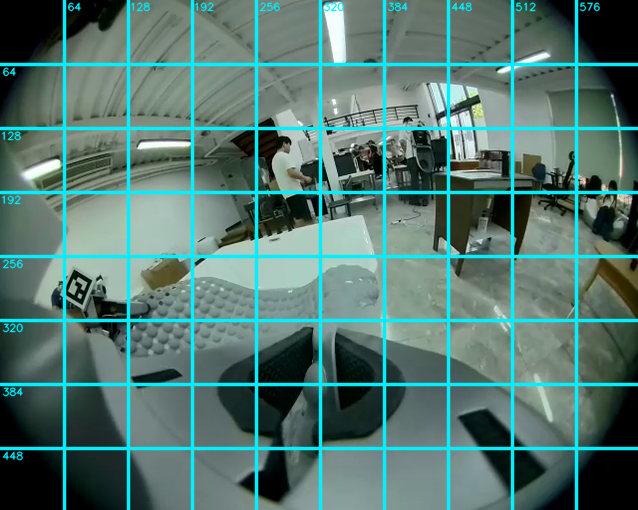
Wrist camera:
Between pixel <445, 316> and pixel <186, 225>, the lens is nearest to pixel <445, 316>.
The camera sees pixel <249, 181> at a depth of 3.51 m.
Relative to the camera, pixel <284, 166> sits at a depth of 1.89 m.
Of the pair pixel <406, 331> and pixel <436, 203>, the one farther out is pixel <436, 203>.
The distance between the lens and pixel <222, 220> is 4.12 m.
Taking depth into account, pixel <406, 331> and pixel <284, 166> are 2.23 m apart.
